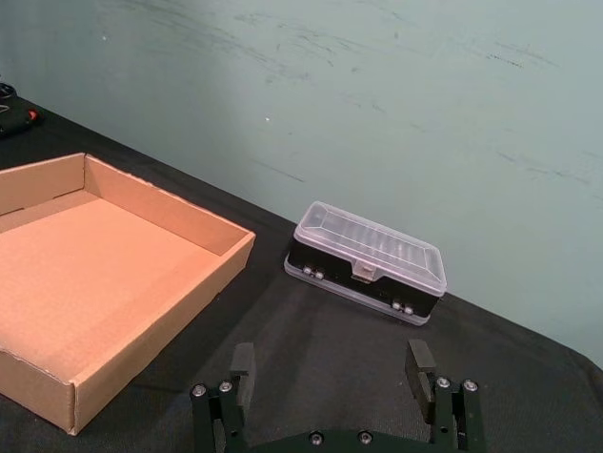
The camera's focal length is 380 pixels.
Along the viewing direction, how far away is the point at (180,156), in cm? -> 83.4 cm
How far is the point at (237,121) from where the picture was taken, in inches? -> 29.7 in
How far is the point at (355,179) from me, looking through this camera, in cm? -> 71.5 cm
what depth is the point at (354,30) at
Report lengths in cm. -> 62.3 cm
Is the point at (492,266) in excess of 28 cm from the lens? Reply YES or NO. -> YES
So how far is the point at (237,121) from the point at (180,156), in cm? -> 17.1 cm
